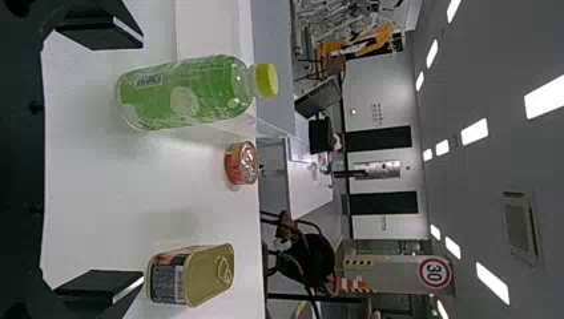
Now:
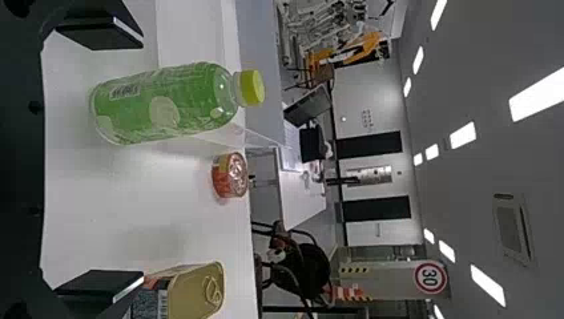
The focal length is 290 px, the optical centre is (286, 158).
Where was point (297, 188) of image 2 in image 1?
[305, 178]
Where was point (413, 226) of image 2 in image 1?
[419, 221]
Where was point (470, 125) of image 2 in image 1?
[482, 122]
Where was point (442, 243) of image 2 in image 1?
[448, 240]
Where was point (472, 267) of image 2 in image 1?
[478, 265]
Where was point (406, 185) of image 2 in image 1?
[414, 180]
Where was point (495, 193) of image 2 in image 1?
[504, 191]
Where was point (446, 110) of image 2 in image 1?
[458, 106]
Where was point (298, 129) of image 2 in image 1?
[308, 120]
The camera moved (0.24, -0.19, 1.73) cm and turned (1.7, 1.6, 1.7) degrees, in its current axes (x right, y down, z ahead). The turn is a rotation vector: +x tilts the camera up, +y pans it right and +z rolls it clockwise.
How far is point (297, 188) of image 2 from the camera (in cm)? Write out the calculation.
Match in image 1: (305, 178)
Lens distortion: small
Corrected for the turn = (305, 178) rotated by (-1.7, -1.6, -1.7) degrees = (298, 186)
Shift in y = 186 - 188 = -2 px, too small to triangulate
Estimated depth ~ 145.5 cm
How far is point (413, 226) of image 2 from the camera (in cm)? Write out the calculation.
Match in image 1: (419, 221)
Lens distortion: small
Corrected for the turn = (419, 221) rotated by (-1.7, -1.6, -1.7) degrees = (412, 225)
Shift in x = 412 - 413 = -1 px, too small to triangulate
Estimated depth ~ 783.1 cm
